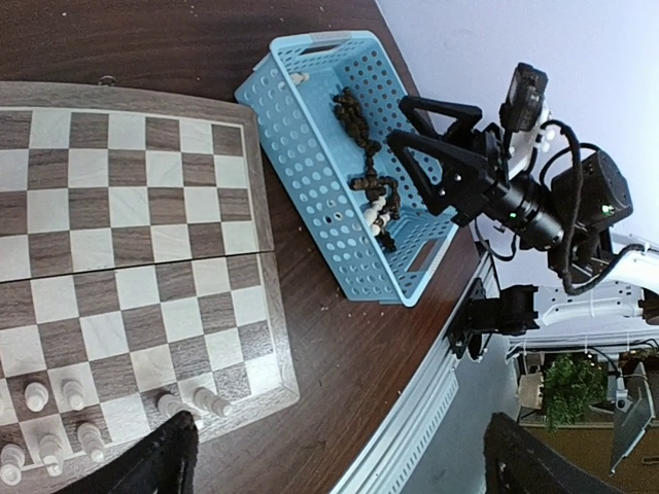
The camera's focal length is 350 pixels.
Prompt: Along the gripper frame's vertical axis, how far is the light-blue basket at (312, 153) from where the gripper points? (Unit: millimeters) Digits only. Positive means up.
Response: 47

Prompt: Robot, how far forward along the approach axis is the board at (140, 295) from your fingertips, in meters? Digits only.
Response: 0.122

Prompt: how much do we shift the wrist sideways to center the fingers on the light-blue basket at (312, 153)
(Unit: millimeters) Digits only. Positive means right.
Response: -28

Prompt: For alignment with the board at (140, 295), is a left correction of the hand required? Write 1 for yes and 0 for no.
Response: 1

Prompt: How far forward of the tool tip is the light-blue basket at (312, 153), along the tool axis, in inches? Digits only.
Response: 9.9

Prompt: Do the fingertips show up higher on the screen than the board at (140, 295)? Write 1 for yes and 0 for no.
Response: 0

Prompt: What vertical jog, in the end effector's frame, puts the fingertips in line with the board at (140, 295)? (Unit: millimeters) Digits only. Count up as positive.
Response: -28

